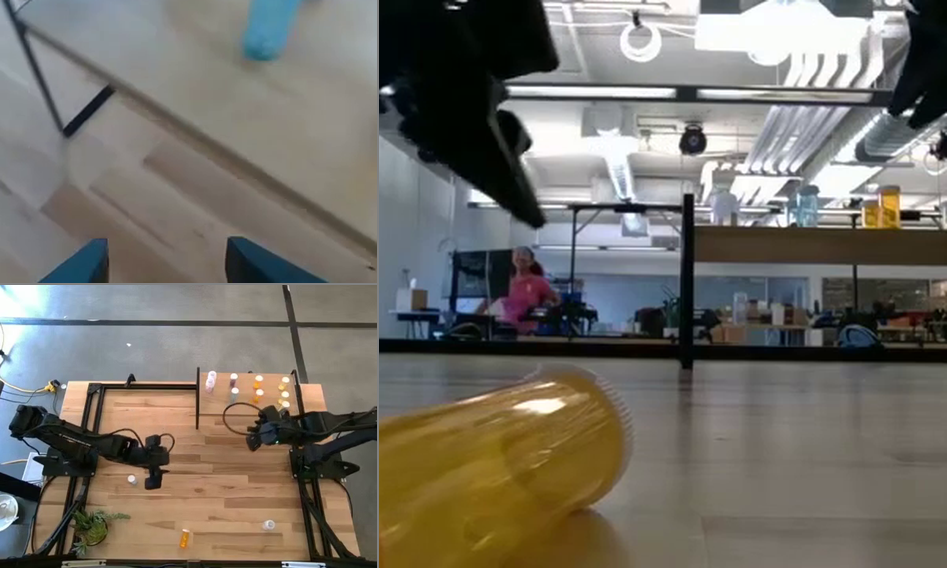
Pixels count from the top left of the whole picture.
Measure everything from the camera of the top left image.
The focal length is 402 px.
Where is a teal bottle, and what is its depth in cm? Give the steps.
Pixel: (274, 10)
Edges: (250, 4), (296, 13)
Apparent span = √((296 − 250)² + (13 − 4)²) = 47 px
Actual span ≈ 2.4 cm
Distance from the camera = focal length × actual span ÷ apparent span = 402 × 2.4 ÷ 47 = 20.5 cm
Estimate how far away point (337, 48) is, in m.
0.24
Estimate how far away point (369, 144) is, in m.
0.21
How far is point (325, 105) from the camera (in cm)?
21.9
